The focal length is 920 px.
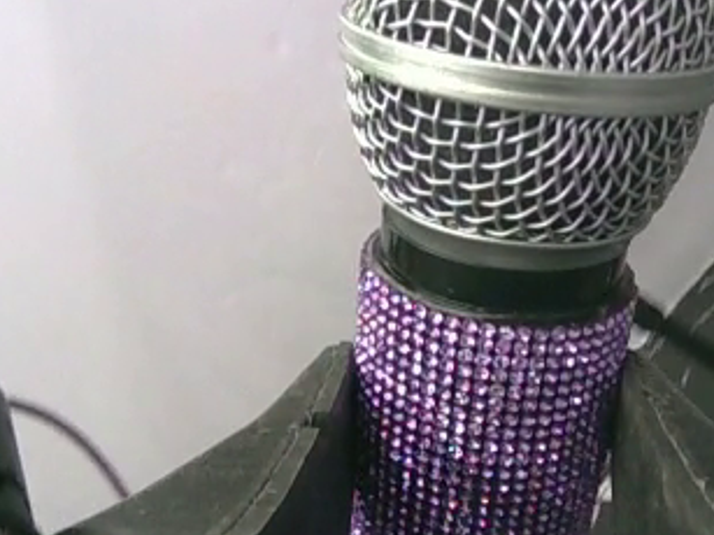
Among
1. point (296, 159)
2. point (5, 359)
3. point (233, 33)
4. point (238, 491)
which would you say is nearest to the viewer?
point (238, 491)

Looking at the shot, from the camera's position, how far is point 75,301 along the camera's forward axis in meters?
0.83

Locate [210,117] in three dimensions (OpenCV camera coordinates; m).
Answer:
(-0.115, -0.121, 0.759)

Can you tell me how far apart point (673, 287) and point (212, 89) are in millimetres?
469

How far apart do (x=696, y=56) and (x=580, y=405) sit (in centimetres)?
4.8

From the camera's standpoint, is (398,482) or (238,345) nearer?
(398,482)

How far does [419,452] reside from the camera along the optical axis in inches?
4.88

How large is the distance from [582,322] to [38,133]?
2.317 ft

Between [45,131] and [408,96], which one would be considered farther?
[45,131]

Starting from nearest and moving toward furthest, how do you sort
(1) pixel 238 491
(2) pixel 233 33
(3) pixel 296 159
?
(1) pixel 238 491 → (2) pixel 233 33 → (3) pixel 296 159

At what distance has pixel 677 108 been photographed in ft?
0.33

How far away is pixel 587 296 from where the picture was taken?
11.7 centimetres

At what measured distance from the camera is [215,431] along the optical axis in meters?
0.91

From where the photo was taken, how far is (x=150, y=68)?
2.419 feet

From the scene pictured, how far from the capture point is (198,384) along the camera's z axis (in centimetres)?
88.0

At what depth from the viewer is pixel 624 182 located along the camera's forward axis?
0.340 feet

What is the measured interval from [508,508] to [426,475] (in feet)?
0.04

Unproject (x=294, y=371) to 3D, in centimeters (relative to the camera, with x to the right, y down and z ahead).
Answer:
(-5.6, 9.7, 88.2)

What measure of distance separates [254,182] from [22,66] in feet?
0.64

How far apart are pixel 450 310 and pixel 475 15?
0.122 ft

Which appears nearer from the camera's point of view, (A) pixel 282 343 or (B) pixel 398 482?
(B) pixel 398 482

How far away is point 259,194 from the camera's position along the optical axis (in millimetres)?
793

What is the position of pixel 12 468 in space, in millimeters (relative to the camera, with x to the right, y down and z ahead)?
(-108, 64, 311)
